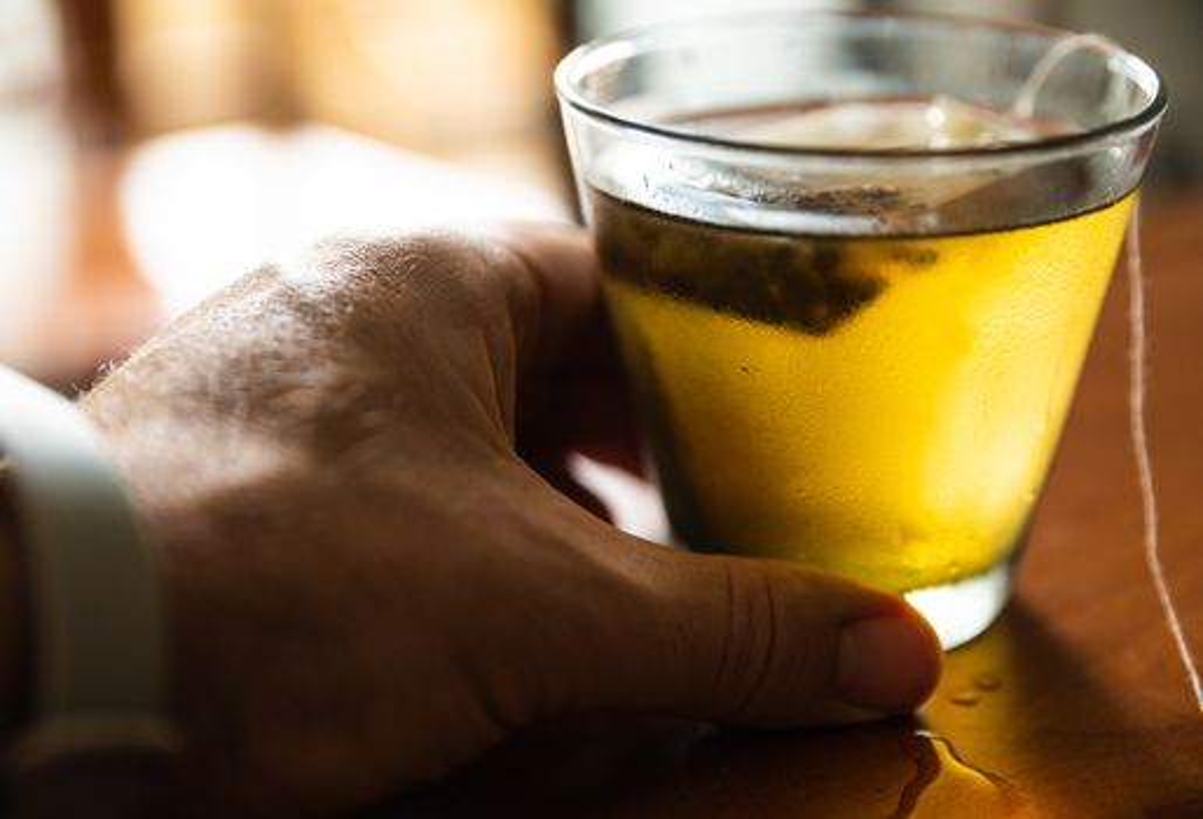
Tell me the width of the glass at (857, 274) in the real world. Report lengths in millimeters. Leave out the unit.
89
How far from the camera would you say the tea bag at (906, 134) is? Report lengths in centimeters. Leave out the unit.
37.1
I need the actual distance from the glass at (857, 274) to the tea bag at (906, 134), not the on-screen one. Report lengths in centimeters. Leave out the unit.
5.3
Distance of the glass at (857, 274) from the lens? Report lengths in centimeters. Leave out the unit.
32.5
